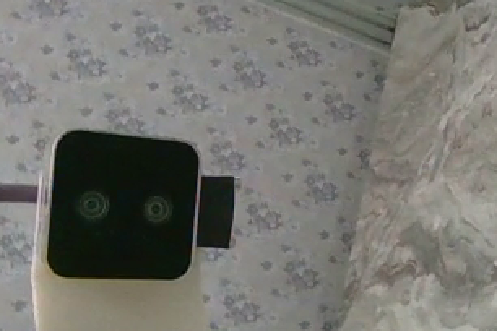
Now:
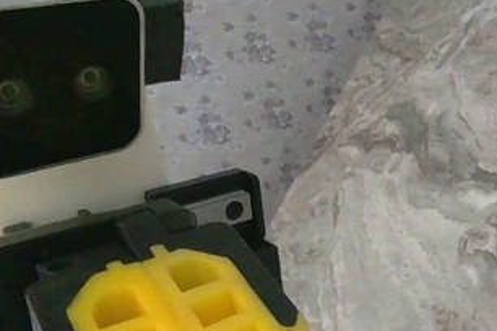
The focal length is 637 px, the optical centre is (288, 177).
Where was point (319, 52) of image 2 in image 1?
[324, 203]
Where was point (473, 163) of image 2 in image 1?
[489, 263]
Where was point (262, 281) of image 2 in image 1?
moved
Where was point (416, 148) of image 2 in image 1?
[434, 267]
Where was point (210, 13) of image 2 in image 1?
hidden
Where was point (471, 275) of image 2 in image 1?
out of view
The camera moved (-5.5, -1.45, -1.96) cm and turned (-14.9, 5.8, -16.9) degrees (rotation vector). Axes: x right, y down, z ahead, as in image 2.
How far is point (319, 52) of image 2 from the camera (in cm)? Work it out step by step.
Match in image 1: (324, 203)
Lens distortion: small
Corrected for the turn = (324, 203) rotated by (14.9, -5.8, 16.9) degrees = (276, 37)
Shift in x = 276 - 319 = -43 px
Pixels from centre = 276 - 288 = -12 px
Depth = (focal length * move right - pixels from centre * move ahead) / shift = (637 * (-5.5) - (-12) * (-1.96)) / (-43) = (-3503.5 - 23.52) / (-43) = -3527.02 / (-43) = 82.0 cm
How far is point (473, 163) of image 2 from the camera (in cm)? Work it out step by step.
Match in image 1: (489, 263)
Lens distortion: small
Corrected for the turn = (489, 263) rotated by (14.9, -5.8, 16.9) degrees = (410, 142)
Shift in x = 410 - 473 = -63 px
Pixels from centre = 410 - 288 = 122 px
Depth = (focal length * move right - pixels from centre * move ahead) / shift = (637 * (-5.5) - 122 * (-1.96)) / (-63) = (-3503.5 - (-239.12)) / (-63) = -3264.38 / (-63) = 51.8 cm
